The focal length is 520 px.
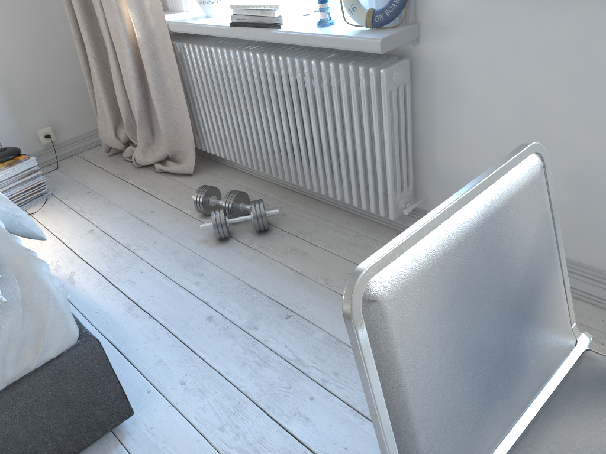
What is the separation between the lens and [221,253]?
81.1 inches

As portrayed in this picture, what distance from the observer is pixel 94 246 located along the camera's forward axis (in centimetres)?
225

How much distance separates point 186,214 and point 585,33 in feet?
5.52

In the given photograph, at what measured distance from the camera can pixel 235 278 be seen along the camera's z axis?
1909 mm

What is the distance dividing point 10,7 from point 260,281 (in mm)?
2160

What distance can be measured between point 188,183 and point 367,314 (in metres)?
2.22

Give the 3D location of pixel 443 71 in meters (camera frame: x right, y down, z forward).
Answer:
(0.43, -0.51, 1.61)

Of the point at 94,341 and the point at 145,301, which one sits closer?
the point at 94,341

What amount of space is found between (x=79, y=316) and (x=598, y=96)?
1.74m

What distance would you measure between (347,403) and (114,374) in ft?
1.97

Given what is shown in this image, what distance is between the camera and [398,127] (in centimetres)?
175

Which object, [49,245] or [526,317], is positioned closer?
[526,317]

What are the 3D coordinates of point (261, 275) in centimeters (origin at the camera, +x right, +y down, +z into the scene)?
(-15, 14, 190)

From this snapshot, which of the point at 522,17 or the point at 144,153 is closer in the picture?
the point at 522,17

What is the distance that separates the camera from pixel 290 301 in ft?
5.77

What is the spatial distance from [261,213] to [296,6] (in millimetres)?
769

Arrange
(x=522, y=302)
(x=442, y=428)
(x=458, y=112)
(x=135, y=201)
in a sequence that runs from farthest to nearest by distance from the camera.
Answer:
1. (x=135, y=201)
2. (x=458, y=112)
3. (x=522, y=302)
4. (x=442, y=428)

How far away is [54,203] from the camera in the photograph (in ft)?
8.74

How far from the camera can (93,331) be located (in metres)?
1.77

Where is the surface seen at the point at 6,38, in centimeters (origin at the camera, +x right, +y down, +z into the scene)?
(-159, -107, 282)

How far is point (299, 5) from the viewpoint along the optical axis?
1860 mm

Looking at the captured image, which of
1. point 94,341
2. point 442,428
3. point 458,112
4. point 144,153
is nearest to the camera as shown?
point 442,428

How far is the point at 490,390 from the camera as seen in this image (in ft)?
2.31
